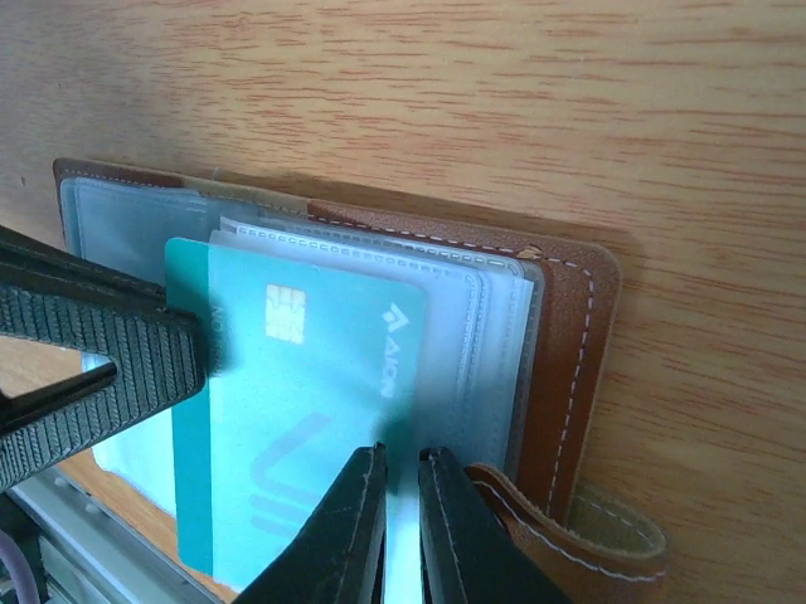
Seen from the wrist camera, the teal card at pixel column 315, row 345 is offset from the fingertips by 1.6 centimeters to the left.
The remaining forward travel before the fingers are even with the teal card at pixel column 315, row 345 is 0.8 centimeters.
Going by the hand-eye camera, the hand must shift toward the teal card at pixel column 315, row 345 up.
